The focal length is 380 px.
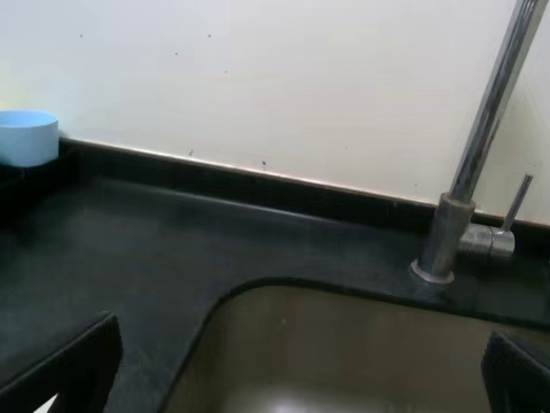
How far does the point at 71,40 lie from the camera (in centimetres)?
46.7

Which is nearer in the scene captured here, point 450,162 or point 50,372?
point 50,372

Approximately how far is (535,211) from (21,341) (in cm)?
55.6

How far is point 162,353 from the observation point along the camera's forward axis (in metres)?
0.279

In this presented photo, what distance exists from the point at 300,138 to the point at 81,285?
0.934ft

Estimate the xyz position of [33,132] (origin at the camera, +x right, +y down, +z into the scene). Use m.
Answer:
(-0.270, -0.083, 0.440)

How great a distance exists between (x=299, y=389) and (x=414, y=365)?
117mm

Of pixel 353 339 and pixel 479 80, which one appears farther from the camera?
pixel 479 80

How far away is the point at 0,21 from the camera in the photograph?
0.472 metres

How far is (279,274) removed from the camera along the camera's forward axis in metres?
0.378

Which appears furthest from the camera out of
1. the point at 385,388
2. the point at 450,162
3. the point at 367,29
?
the point at 450,162

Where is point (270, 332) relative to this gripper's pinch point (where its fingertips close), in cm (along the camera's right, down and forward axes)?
(-1.1, 8.6, 26.5)

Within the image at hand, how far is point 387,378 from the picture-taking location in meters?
0.366

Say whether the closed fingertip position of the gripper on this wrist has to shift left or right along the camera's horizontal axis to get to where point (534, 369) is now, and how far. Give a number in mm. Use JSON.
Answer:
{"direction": "right", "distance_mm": 46}

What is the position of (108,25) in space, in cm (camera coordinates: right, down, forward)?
(-19.3, -21.1, 45.2)

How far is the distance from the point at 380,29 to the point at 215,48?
18.8 cm

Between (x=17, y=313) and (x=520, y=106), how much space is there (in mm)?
534

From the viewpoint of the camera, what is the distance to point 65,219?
429mm

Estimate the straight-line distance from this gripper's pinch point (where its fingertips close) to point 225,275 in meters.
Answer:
0.279

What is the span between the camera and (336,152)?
469 millimetres

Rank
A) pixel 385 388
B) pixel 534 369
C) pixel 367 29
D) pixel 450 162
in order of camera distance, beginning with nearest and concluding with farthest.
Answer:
pixel 534 369
pixel 385 388
pixel 367 29
pixel 450 162

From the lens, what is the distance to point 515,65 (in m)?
0.313

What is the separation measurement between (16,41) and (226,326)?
0.433 metres

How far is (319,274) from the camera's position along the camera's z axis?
1.260 feet

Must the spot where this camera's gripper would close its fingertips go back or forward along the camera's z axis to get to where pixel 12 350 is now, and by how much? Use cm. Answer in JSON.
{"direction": "forward", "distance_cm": 17.8}

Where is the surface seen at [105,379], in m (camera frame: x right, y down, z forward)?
(-0.040, 0.041, 0.092)
